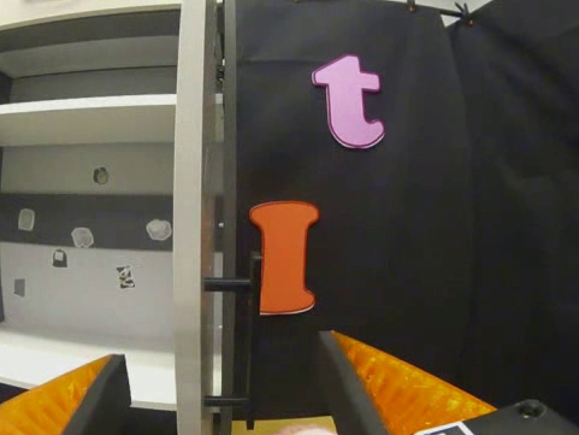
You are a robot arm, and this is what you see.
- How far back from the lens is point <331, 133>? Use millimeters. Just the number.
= 516
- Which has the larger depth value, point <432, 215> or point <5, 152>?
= point <432, 215>
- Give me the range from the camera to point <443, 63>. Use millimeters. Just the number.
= 562
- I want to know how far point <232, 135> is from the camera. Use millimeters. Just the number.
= 269
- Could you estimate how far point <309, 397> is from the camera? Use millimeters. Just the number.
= 519
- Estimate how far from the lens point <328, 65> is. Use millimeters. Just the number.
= 516
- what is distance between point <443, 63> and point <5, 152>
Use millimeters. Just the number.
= 670
